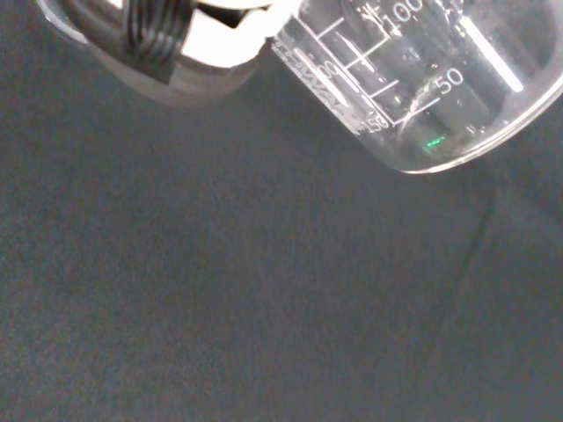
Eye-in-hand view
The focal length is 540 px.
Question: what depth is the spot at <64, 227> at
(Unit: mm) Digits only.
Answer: 231

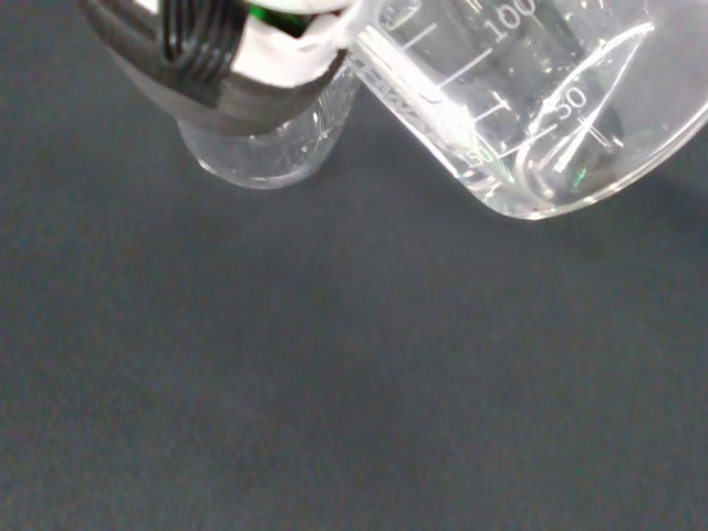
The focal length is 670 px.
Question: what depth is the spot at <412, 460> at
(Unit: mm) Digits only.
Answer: 250

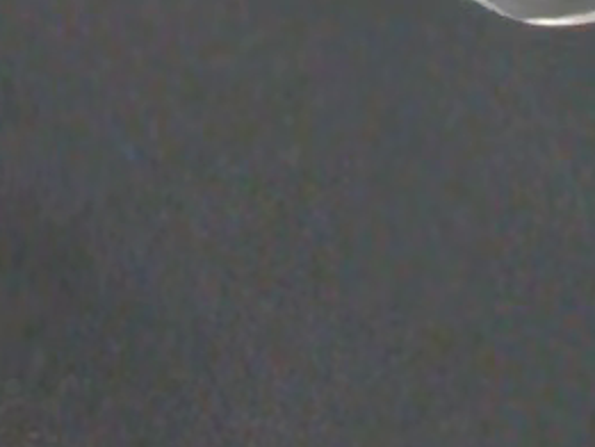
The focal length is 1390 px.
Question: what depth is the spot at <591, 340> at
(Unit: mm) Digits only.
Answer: 302

